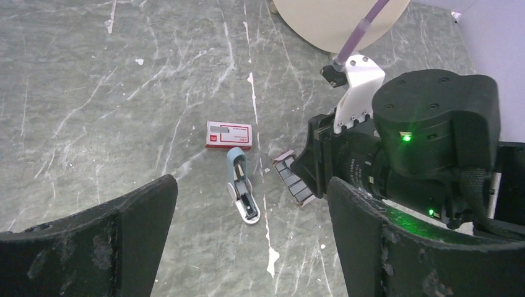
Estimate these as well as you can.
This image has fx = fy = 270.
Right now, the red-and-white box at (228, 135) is 25.6 centimetres from the gripper tips.
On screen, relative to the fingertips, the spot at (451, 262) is lower.
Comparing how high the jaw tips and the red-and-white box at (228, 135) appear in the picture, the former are lower.
